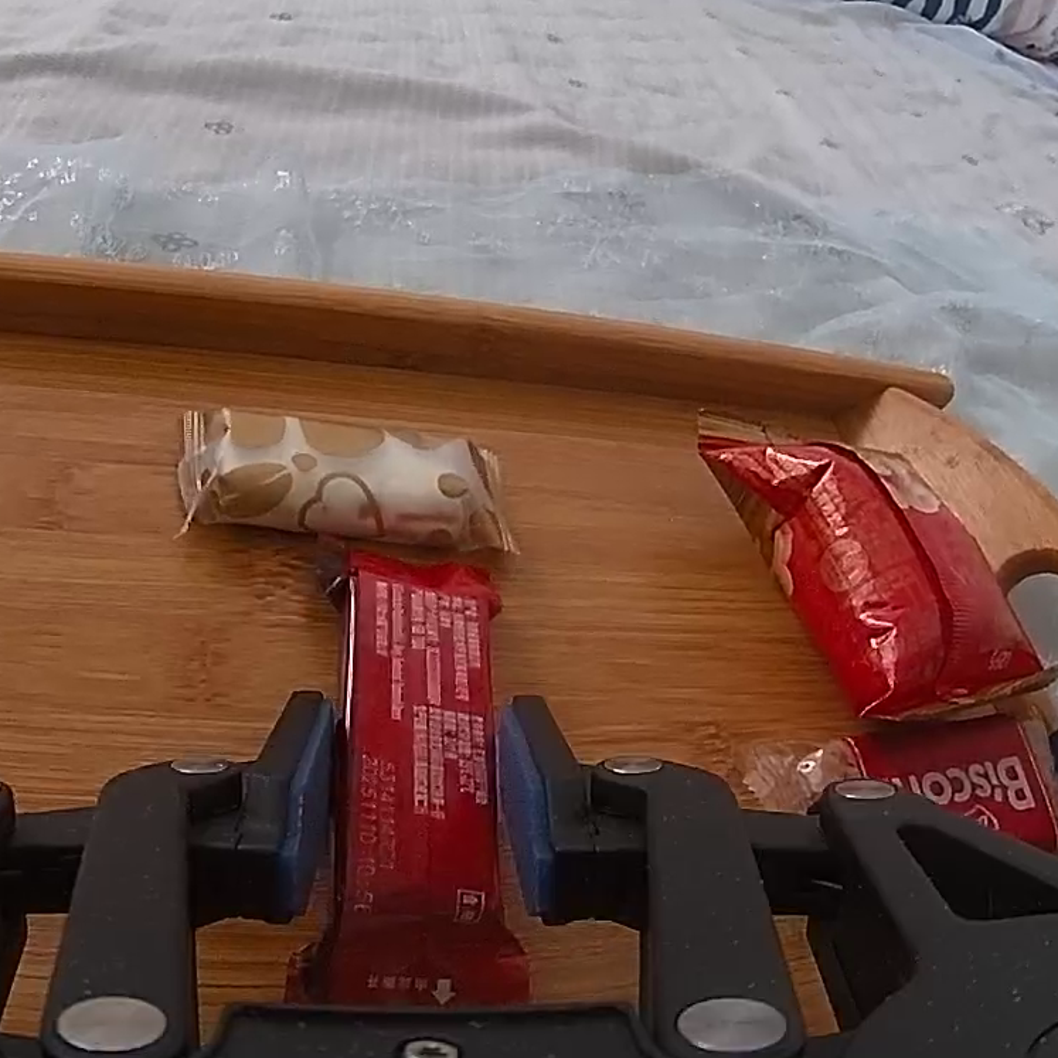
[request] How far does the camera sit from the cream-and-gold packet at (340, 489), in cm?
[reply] Its depth is about 20.5 centimetres.
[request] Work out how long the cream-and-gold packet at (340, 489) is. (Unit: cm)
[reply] Approximately 6.5 centimetres.
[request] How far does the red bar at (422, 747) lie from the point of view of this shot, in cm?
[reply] Estimated at 16.1 centimetres.
